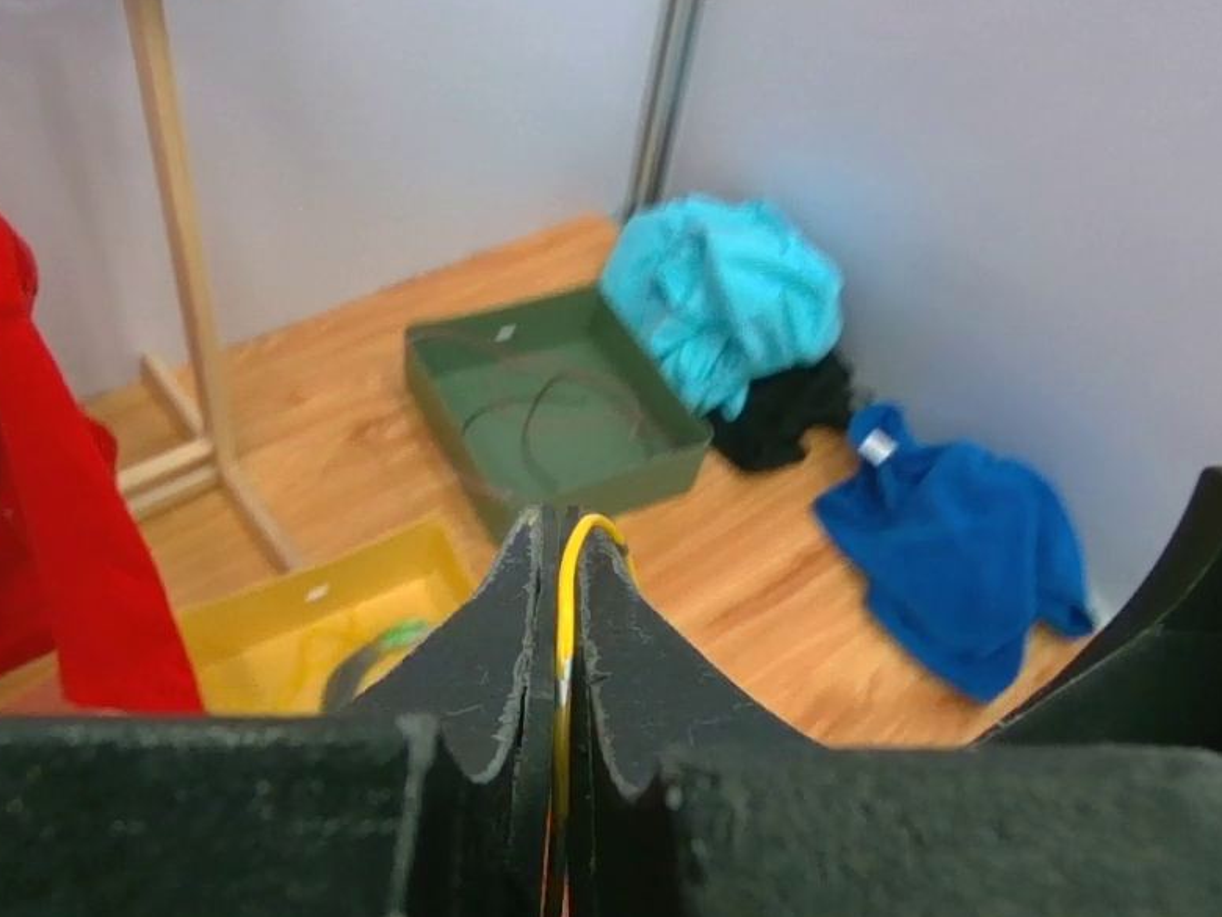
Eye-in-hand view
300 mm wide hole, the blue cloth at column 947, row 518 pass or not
yes

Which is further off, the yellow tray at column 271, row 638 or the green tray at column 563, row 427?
the green tray

